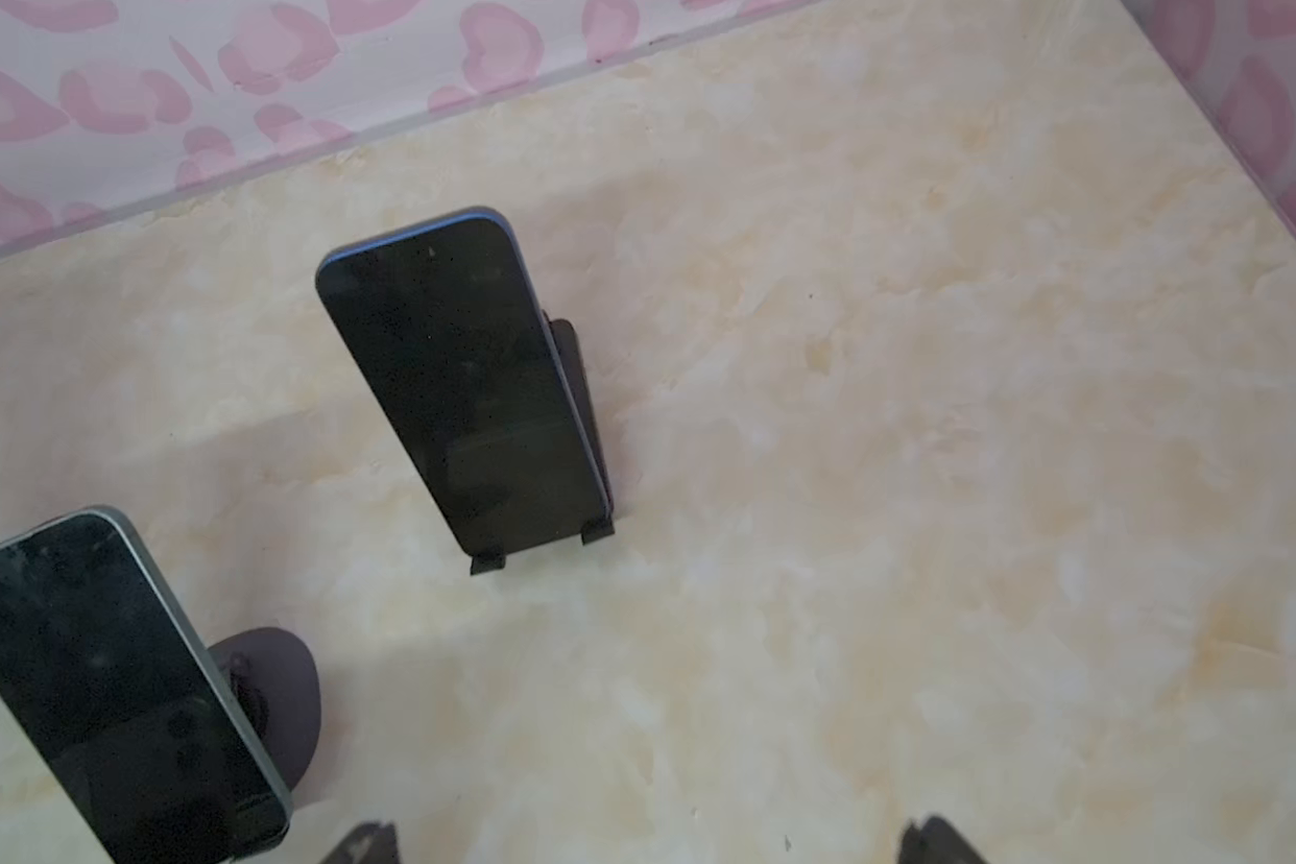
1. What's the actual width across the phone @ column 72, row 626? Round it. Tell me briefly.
Approximately 7 centimeters.
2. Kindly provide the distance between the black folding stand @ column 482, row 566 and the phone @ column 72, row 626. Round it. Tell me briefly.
My estimate is 15 centimeters.
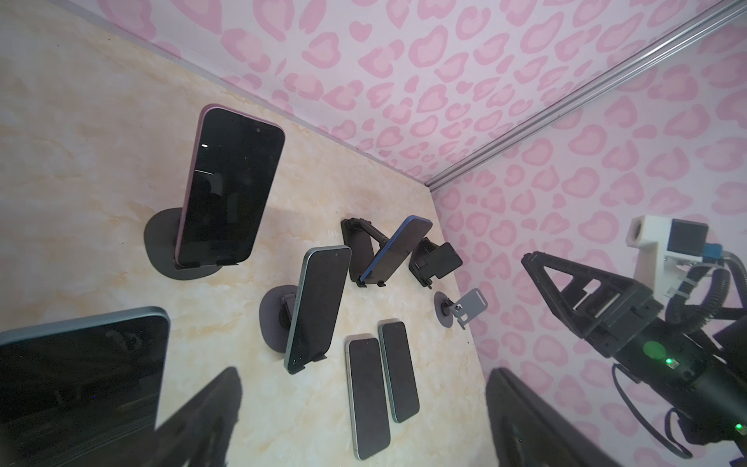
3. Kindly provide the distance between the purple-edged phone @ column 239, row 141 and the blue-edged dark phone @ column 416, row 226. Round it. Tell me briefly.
My estimate is 28 centimeters.
